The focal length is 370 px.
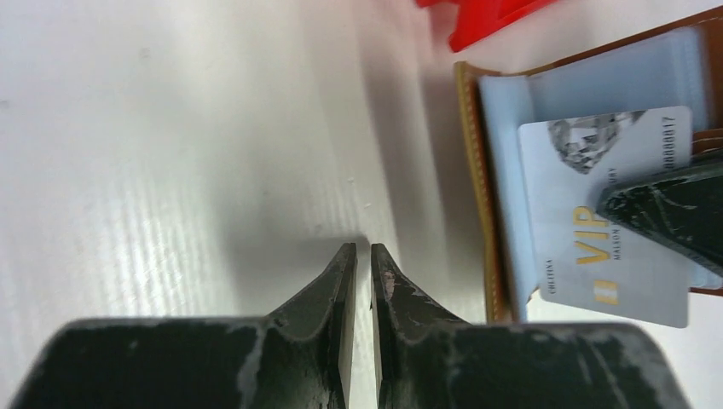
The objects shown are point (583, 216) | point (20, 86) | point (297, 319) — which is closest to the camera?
point (297, 319)

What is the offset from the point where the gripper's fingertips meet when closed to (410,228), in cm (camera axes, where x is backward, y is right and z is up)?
(-1.3, 2.1, 0.8)

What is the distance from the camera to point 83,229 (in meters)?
0.123

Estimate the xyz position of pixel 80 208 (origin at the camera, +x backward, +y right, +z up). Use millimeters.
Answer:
(-123, -97, -1)

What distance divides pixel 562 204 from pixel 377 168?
0.077m

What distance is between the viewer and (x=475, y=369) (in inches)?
1.19

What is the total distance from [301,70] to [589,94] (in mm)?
111

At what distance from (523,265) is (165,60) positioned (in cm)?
15.8

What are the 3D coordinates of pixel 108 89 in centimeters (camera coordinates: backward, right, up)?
(-12.4, -8.8, 3.9)

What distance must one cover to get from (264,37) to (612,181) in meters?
0.141

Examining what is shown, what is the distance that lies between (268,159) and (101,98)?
0.058 m

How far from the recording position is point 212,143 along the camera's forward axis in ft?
0.444

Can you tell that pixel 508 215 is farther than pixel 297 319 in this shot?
Yes

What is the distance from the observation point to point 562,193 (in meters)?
0.148

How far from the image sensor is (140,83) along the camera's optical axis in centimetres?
12.7

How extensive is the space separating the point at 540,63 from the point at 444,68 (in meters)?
0.054

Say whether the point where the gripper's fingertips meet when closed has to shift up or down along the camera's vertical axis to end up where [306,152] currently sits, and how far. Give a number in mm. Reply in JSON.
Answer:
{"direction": "up", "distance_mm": 40}

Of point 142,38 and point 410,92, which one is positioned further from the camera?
point 410,92

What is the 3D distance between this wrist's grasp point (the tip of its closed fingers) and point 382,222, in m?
0.017

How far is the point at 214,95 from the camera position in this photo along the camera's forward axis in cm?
13.5

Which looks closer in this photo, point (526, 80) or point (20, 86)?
point (20, 86)

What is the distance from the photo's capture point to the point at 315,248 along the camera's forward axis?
149mm

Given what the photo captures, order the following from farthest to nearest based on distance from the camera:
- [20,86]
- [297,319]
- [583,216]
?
[583,216]
[20,86]
[297,319]

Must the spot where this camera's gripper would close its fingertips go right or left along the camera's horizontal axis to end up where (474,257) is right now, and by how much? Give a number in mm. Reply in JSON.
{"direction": "right", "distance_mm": 52}

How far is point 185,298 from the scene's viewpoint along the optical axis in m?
0.134

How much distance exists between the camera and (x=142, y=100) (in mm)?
127

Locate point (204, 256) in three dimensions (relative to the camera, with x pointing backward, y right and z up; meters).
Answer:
(-0.136, -0.060, -0.019)
